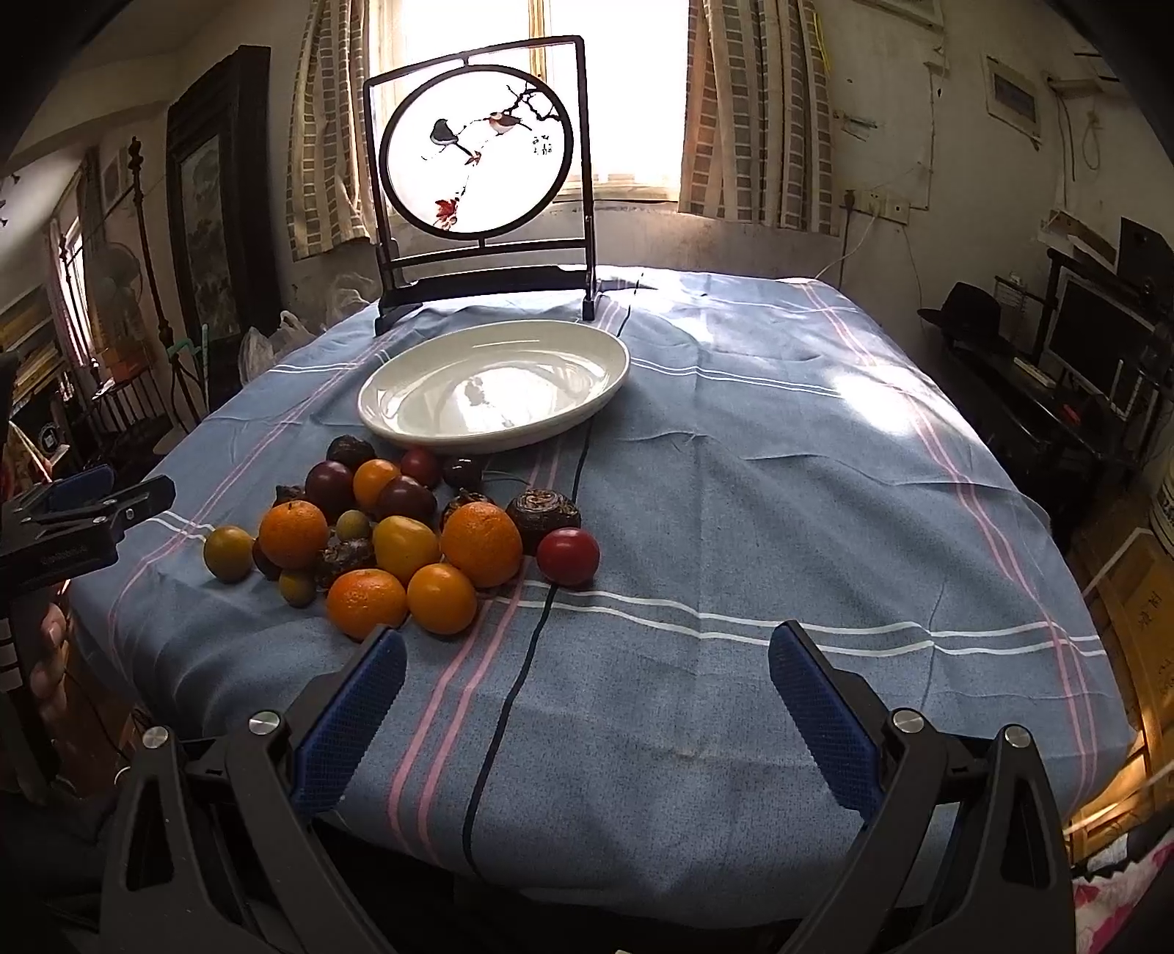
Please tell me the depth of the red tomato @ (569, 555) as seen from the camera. The camera sees the red tomato @ (569, 555) at a depth of 23 cm.
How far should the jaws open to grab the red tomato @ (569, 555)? The width of the red tomato @ (569, 555) is 3 cm.
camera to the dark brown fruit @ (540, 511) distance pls The range from the camera to the dark brown fruit @ (540, 511) is 25 cm.
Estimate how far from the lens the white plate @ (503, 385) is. The camera is separated from the white plate @ (503, 385) by 42 cm.
